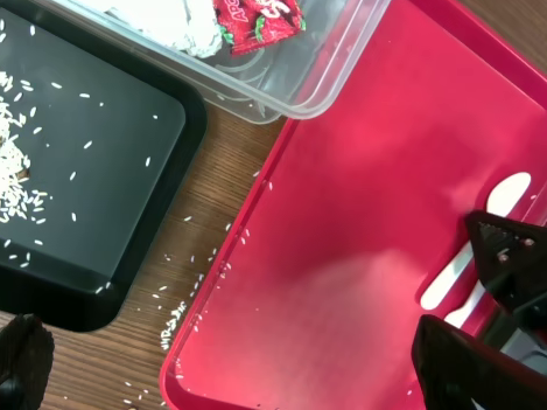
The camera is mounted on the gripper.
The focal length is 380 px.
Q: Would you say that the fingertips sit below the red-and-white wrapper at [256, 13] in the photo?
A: yes
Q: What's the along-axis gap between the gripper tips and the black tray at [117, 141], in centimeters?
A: 19.1 cm
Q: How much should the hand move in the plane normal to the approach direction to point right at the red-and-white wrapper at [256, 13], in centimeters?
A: right: 1.4 cm, up: 7.4 cm
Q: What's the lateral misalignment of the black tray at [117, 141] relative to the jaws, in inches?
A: left: 3.2 in
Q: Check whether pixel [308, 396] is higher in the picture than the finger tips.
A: no
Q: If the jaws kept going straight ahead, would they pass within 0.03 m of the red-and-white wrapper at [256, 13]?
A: no
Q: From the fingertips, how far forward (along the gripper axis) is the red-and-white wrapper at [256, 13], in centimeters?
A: 18.1 cm
